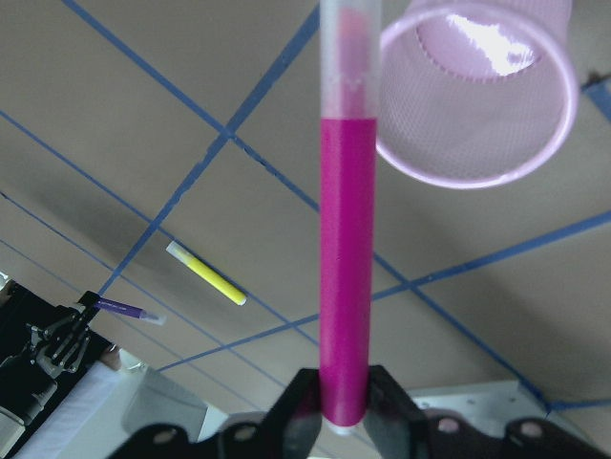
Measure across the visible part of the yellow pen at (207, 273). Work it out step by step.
Actual size ≈ 13.1 cm
Opposite edges: (169, 245), (245, 302)
Size in pixels = √((245 − 169)² + (302 − 245)²) = 95 px
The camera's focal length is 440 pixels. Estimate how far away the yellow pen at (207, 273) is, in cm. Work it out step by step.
Distance = focal length × actual size ÷ size in pixels = 440 × 13.1 ÷ 95 = 60.7 cm
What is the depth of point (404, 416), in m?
0.114
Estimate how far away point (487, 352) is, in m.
0.498
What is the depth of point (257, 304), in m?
0.643
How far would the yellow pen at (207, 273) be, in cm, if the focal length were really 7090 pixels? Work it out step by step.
Distance = focal length × actual size ÷ size in pixels = 7090 × 13.1 ÷ 95 = 977.7 cm
